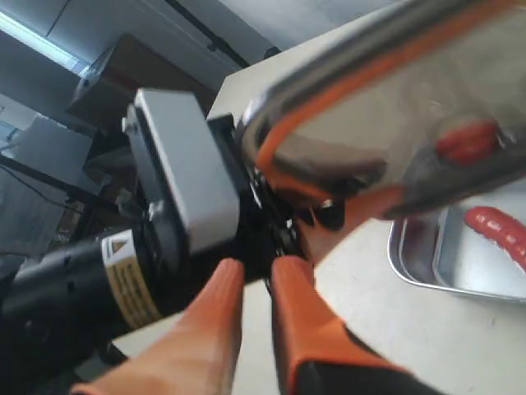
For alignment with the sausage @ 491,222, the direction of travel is right.
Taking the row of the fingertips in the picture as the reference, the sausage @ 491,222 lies above it.
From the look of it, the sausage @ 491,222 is 35.8 centimetres from the camera.
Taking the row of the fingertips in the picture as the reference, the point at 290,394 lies below it.
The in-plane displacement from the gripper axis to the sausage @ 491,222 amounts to 20.5 centimetres right and 8.8 centimetres down.
